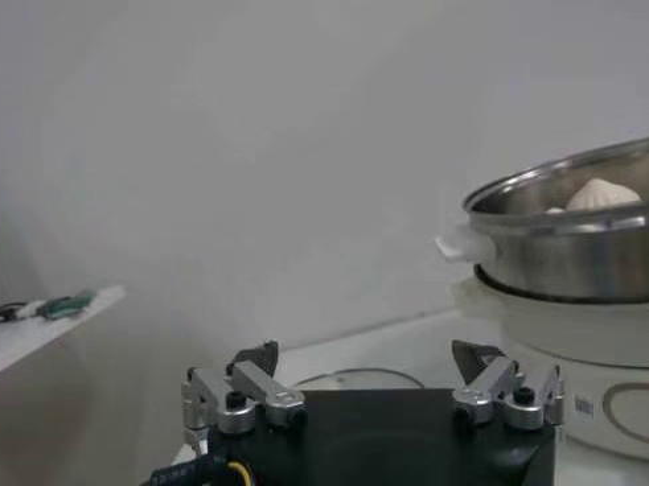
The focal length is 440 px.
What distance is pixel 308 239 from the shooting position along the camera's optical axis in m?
0.740

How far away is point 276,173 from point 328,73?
0.579 feet

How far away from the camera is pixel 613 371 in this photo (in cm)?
32.4

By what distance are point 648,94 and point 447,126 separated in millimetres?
299

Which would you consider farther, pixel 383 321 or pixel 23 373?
pixel 23 373

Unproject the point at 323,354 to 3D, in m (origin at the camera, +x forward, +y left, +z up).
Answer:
(0.724, 0.001, -0.186)

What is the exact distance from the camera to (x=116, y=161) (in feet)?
2.420

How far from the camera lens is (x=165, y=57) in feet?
2.261

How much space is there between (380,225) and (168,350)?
458 millimetres

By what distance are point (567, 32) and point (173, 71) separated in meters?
0.601

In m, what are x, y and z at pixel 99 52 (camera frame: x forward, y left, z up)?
(0.695, 0.352, 0.300)

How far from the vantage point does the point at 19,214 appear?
2.541 feet

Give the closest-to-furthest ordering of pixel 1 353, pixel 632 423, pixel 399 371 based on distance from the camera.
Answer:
1. pixel 632 423
2. pixel 1 353
3. pixel 399 371

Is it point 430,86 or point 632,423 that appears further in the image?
point 430,86

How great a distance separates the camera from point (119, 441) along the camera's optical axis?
884mm

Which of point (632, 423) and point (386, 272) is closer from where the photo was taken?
point (632, 423)

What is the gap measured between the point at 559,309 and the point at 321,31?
1.739ft

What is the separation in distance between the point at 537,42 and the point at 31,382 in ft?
3.548

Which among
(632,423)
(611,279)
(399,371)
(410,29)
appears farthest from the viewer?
(410,29)

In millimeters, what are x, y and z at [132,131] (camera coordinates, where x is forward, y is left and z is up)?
(723, 312, 182)

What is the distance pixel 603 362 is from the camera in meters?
0.328

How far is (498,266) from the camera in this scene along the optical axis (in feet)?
1.241

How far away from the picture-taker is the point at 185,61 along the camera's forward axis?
0.688 m
